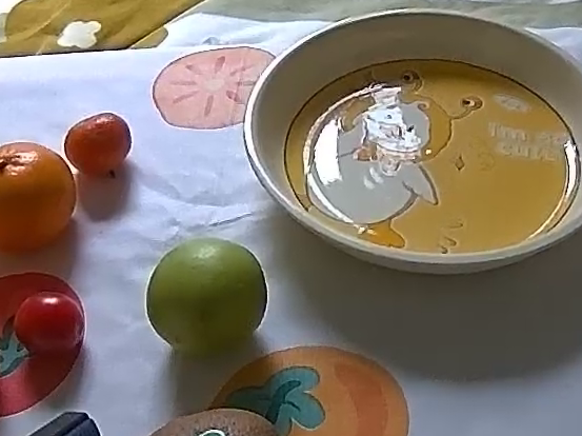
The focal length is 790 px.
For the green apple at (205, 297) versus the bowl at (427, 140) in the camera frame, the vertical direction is down.
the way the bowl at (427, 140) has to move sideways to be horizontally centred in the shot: left.
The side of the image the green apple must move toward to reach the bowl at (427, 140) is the right.
